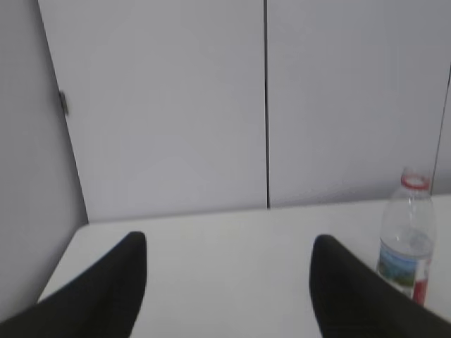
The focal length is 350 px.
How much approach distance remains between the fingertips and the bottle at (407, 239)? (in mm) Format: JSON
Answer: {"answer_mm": 257}
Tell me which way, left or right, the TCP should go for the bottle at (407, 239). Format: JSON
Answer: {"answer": "right"}
